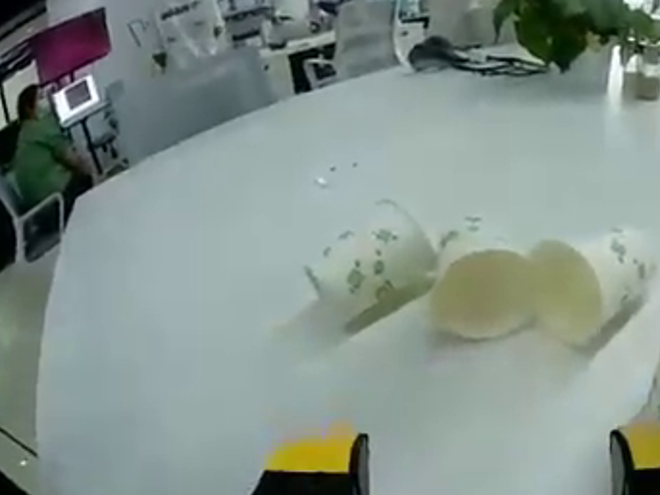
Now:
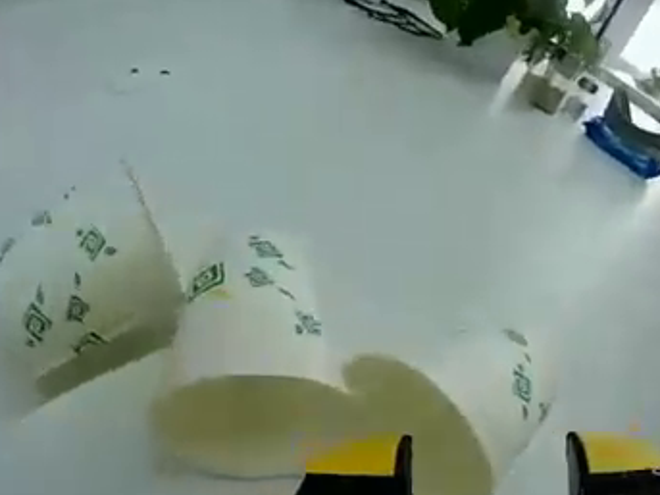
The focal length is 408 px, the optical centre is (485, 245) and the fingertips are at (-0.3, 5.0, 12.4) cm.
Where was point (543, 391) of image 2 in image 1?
[642, 256]
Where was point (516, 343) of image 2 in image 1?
[615, 232]
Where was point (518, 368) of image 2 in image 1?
[613, 241]
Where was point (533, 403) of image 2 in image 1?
[630, 260]
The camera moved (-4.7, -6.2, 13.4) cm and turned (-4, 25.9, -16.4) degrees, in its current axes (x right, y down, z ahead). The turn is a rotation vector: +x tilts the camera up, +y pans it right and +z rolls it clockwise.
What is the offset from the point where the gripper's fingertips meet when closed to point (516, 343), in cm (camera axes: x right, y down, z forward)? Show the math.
In image 1: (615, 232)
Lens distortion: small
Without the rotation = (615, 232) rotated by (4, -25.9, 16.4) degrees = (431, 214)
Shift in y = 214 − 343 = -129 px
Pixels from centre = 214 − 245 = -31 px
Depth = (focal length × move down − pixels from centre × move ahead) ÷ shift = (408 × (-6.2) − (-31) × 13.4) ÷ (-129) = (-2529.6 − (-415.4)) ÷ (-129) = -2114.2 ÷ (-129) = 16.4 cm
Right of the camera ≈ 1.3 cm
Down from the camera ≈ 4.1 cm
Offset = (right, down, depth) − fingertips = (1.3, 4.1, 16.4) − (-0.3, 5.0, 12.4) = (1.6, -0.9, 4.0) cm
Between the fingers? no
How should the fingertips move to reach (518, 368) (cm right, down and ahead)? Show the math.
In image 1: (613, 241)
Lens distortion: small
Without the rotation = (613, 241) rotated by (4, -25.9, 16.4) degrees = (427, 222)
Shift in y = 222 − 368 = -146 px
Pixels from centre = 222 − 245 = -23 px
Depth = (focal length × move down − pixels from centre × move ahead) ÷ shift = (408 × (-6.2) − (-23) × 13.4) ÷ (-146) = (-2529.6 − (-308.2)) ÷ (-146) = -2221.4 ÷ (-146) = 15.2 cm
Right of the camera ≈ 1.3 cm
Down from the camera ≈ 4.8 cm
Offset = (right, down, depth) − fingertips = (1.3, 4.8, 15.2) − (-0.3, 5.0, 12.4) = (1.6, -0.2, 2.8) cm
Between the fingers? no
